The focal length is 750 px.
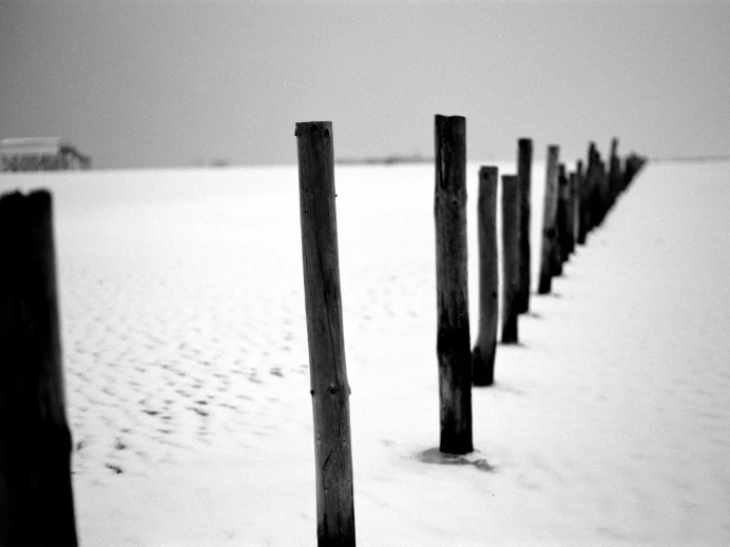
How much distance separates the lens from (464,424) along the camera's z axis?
3734 mm

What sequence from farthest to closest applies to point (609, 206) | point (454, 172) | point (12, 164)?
point (609, 206) > point (12, 164) > point (454, 172)

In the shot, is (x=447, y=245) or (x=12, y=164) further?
(x=12, y=164)

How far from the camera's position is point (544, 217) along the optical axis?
28.3ft

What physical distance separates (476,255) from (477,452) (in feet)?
24.8

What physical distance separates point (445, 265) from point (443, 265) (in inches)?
0.4

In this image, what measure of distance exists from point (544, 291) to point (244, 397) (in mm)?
4628

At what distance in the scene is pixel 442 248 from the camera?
3.60 metres

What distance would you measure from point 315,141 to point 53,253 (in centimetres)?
120

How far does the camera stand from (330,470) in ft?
9.05

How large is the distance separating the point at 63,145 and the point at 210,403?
25.5ft

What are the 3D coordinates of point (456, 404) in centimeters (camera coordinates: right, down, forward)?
(45, 65, 370)

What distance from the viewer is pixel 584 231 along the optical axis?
12.8m

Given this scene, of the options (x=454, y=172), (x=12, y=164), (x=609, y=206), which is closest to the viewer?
(x=454, y=172)

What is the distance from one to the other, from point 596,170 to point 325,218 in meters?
12.9

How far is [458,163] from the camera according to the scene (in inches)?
141

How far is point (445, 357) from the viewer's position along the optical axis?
366 centimetres

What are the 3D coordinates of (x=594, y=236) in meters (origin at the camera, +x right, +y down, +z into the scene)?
(4.28, -0.69, 13.92)

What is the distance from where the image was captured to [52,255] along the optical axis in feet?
5.35

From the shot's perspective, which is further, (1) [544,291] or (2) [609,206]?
(2) [609,206]

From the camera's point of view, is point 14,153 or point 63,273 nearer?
point 14,153

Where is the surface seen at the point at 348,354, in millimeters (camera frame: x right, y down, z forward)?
(-131, 651, 6005)

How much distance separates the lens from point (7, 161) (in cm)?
417
